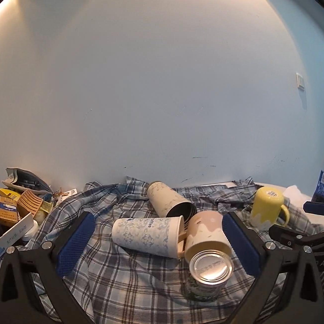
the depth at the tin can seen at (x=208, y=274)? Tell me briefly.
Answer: Close to 0.155 metres.
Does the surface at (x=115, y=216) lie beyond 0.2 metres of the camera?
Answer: Yes
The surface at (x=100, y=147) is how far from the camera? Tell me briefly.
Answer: That's 0.483 metres.
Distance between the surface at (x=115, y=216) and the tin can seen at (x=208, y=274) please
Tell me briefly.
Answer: My estimate is 0.290 metres.
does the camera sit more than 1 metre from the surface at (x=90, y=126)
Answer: No
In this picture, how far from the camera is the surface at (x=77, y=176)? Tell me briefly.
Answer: Its depth is about 0.496 metres.
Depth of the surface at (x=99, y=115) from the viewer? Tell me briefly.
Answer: About 0.453 metres.
